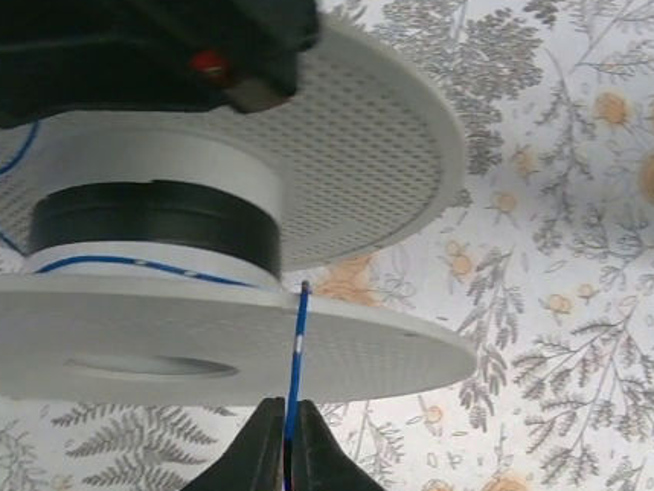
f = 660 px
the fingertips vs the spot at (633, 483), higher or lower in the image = higher
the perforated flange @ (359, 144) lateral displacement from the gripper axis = right: 20 mm
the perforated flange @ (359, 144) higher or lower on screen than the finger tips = higher
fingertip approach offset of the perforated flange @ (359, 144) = 77 mm
